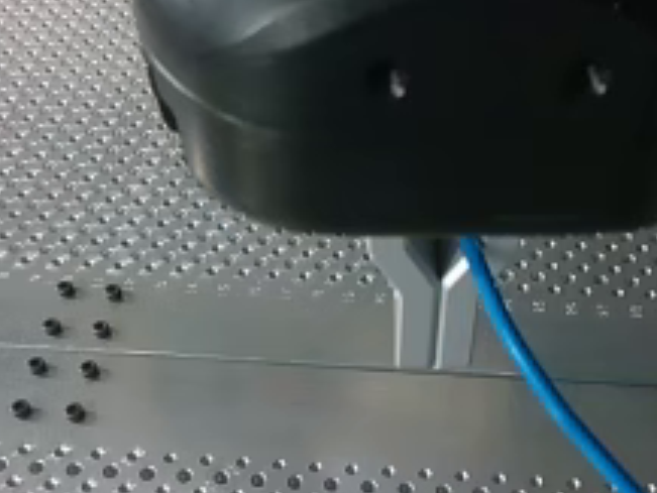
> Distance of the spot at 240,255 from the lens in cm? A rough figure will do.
60 centimeters.
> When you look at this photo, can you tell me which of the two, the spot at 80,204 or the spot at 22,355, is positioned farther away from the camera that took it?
The spot at 80,204.
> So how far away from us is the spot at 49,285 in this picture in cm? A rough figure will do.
59 centimeters.
